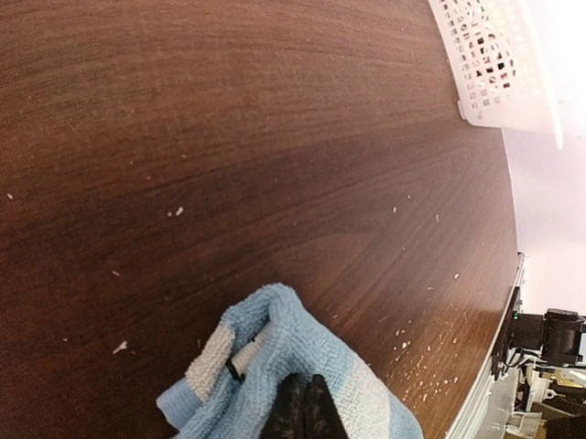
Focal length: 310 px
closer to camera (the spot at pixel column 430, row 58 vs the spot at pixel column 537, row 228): spot at pixel column 430, row 58
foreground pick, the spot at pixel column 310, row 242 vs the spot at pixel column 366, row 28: spot at pixel column 310, row 242
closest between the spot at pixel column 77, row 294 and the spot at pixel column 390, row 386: spot at pixel column 77, row 294
